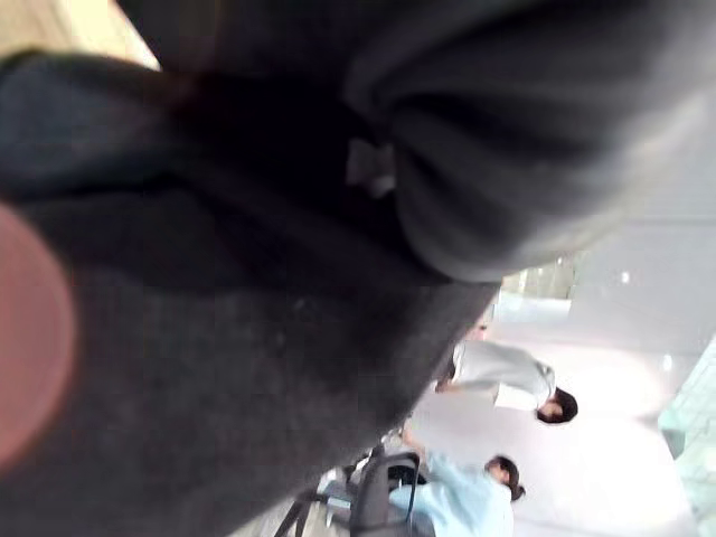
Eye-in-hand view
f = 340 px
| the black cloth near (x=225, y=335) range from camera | 2.4 in |
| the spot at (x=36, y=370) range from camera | 2.0 in |
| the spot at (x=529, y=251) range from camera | 2.4 in |
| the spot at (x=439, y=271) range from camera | 2.8 in |
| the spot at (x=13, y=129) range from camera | 2.4 in |
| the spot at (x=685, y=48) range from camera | 1.4 in |
